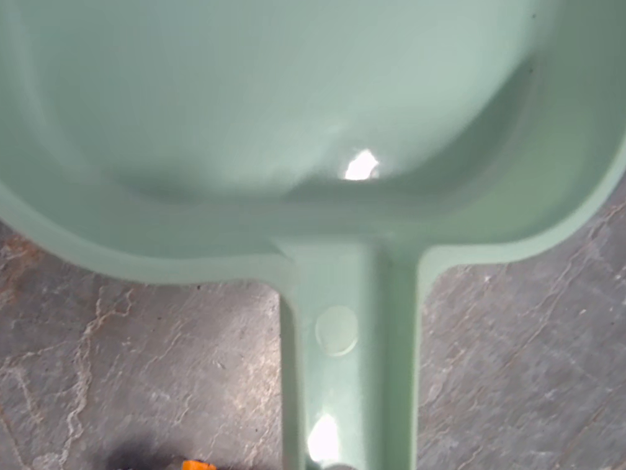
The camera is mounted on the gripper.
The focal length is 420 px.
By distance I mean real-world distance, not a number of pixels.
The straight-line distance between point 299,380 and point 456,403 is 12.9 cm.
The straight-line distance between the mint green dustpan at pixel 263,69 and the pan handle at pixel 391,466 is 10.0 cm.
The straight-line distance between point 278,5 and point 463,443 is 18.1 cm.
The straight-line distance between point 27,372 and point 357,433 is 12.0 cm.
In this image, the depth of the mint green dustpan at pixel 263,69 is roughly 12.0 cm.
